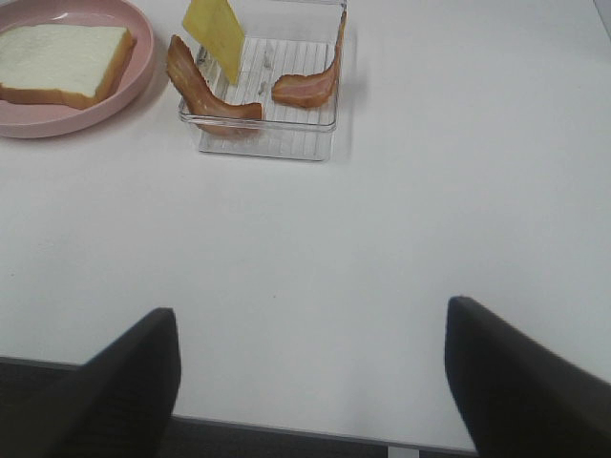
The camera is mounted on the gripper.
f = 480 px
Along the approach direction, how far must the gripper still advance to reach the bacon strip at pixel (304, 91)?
0.368 m.
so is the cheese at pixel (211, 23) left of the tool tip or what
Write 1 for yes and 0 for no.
1
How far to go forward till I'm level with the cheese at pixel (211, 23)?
0.386 m ahead.
